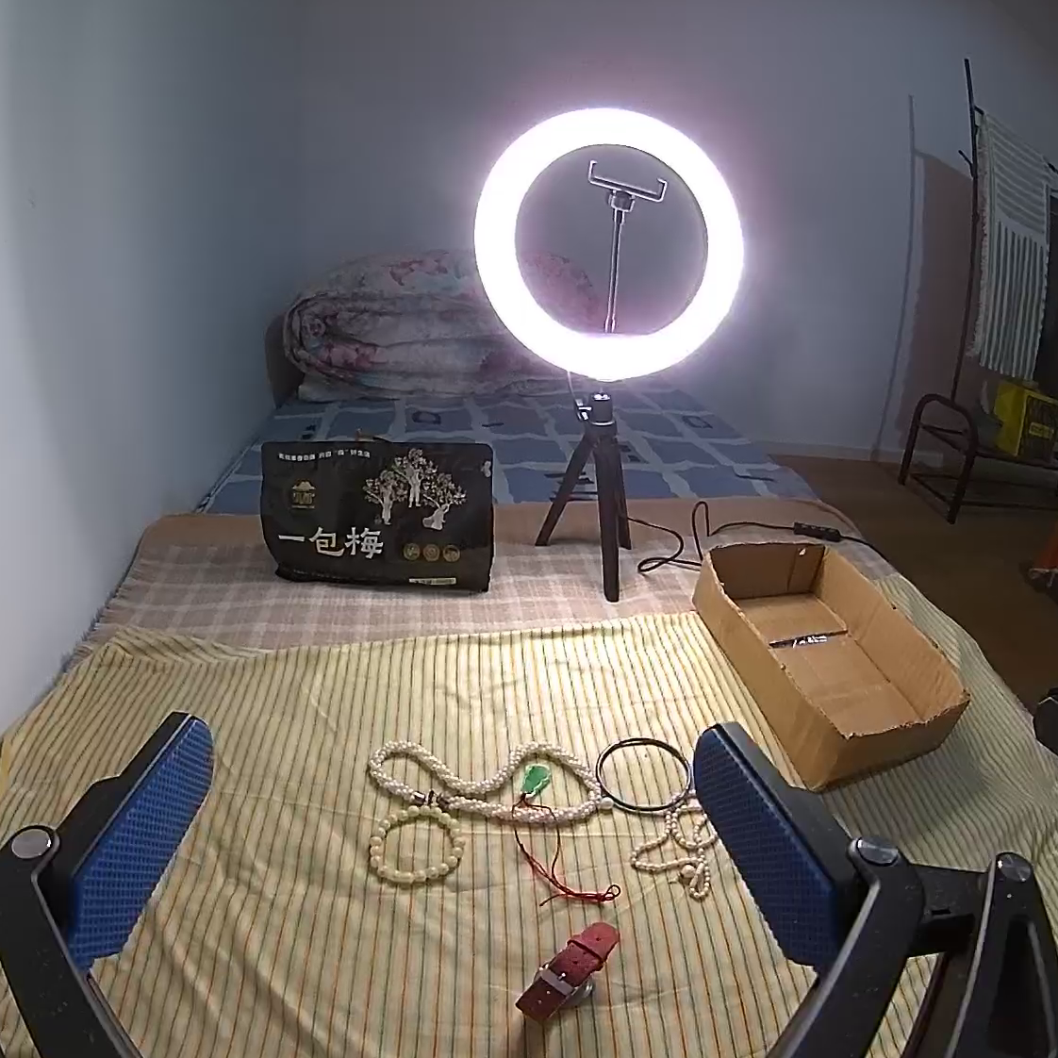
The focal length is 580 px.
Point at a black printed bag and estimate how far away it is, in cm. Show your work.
Position in the image: (348, 512)
Opposite edges: (261, 509), (492, 517)
Size in the image = sqrt((492 - 261)**2 + (517 - 509)**2) = 231 px
Real size ~ 23.5 cm
Depth = focal length * real size / size in the image = 580 * 23.5 / 231 = 59.0 cm
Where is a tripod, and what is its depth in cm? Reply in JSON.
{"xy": [599, 431], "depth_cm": 55.2}
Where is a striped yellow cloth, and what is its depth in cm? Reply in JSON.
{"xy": [295, 993], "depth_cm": 24.4}
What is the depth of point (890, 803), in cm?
31.5
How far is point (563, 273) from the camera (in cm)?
115.5
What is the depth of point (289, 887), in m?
0.306
